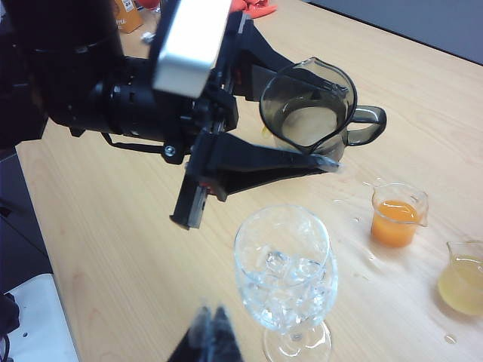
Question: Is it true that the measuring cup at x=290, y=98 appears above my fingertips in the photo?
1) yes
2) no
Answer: 1

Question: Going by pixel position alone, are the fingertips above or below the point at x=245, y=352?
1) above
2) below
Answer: 1

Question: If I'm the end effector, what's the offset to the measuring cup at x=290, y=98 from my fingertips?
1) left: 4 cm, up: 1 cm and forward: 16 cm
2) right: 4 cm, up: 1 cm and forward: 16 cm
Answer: 2

